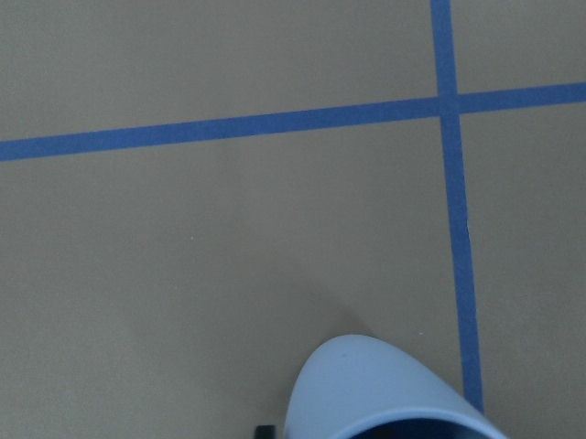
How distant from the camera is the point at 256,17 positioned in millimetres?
211

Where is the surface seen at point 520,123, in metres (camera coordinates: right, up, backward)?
(0.116, 0.051, -0.217)

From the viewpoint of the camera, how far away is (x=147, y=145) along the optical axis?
21.3cm

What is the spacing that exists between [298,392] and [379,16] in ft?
0.605

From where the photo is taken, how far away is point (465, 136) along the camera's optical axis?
21.7cm

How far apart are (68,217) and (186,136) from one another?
0.237 feet

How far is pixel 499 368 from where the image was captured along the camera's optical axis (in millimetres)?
224

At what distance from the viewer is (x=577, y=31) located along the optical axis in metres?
0.215

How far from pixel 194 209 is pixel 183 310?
52 millimetres

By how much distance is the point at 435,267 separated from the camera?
0.220 m

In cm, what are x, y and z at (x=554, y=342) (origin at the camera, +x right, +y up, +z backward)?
(13.8, -6.4, -22.4)

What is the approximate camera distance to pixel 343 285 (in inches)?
8.64

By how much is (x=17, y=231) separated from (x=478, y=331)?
0.793ft

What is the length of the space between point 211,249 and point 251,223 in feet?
0.080

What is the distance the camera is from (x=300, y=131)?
0.704 feet

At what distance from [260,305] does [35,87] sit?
15.7 cm

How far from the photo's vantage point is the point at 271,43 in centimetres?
21.2

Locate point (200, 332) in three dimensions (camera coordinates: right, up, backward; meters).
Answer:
(-0.048, -0.057, -0.219)
